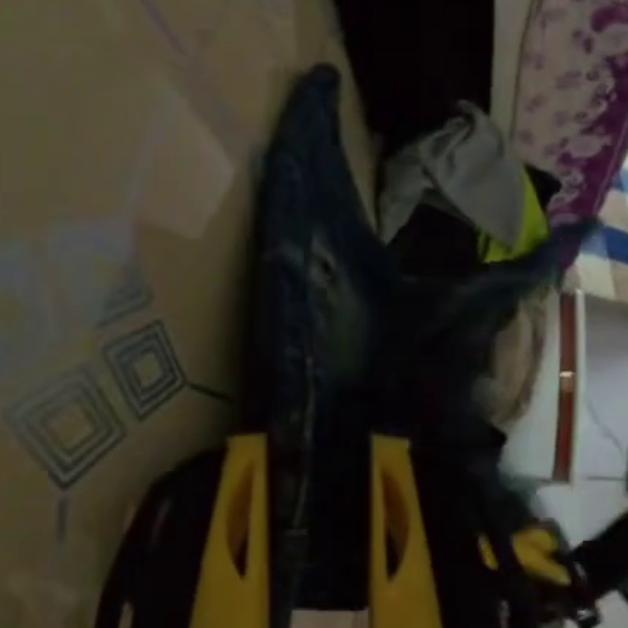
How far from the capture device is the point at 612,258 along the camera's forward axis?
4.284ft

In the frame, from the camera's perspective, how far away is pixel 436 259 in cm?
61.6

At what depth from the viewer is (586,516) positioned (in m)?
1.138

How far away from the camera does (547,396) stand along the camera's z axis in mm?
994

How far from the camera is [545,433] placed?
965 mm

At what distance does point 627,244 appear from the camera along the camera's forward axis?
1.318 metres

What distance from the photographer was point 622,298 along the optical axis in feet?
4.154

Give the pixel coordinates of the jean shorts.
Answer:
[314,308]

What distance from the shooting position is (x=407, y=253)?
0.587 meters
